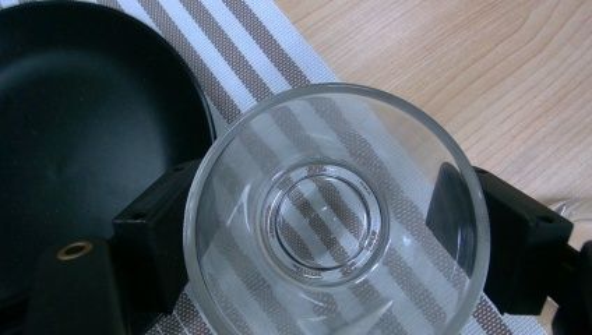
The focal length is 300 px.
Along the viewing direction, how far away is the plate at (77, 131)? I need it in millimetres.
approximately 190mm

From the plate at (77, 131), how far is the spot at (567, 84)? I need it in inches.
approximately 11.9in

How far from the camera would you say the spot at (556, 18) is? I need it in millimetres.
approximately 183mm

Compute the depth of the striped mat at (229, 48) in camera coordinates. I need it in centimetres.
approximately 19.5cm

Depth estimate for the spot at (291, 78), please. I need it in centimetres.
approximately 19.0cm

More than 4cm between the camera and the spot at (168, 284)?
yep

